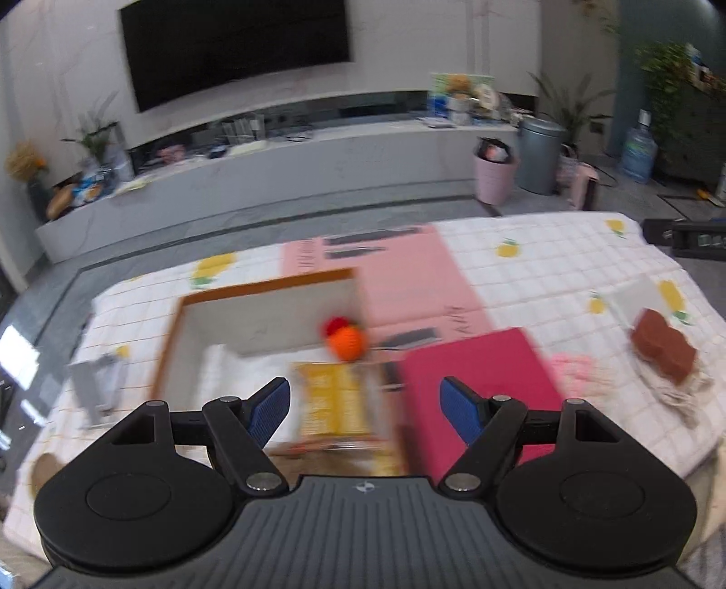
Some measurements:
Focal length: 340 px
Tell me the distance from the camera to the orange-rimmed box located at (254,290).
A. 94.3 cm
B. 59.0 cm
C. 36.8 cm
Answer: C
Find which of the pink bin located at (495,175) and the yellow packet located at (336,403) lies farther from the camera.
A. the yellow packet
B. the pink bin
Answer: B
Estimate the camera's range to the grey bin located at (540,154).
A. 42.2 cm
B. 147.8 cm
C. 276.7 cm
D. 79.0 cm
Answer: B
Please tell me the depth of the pink sheet located at (399,272) as seen from the camera.
A. 194.7 cm
B. 53.3 cm
C. 101.9 cm
Answer: B
Distance, the yellow packet located at (336,403) to the pink bin located at (495,175)?
A. 141.0 cm
B. 67.2 cm
Answer: A
What's the range from the camera to pixel (233,113)?
A. 109.9 cm
B. 155.0 cm
C. 78.0 cm
Answer: B
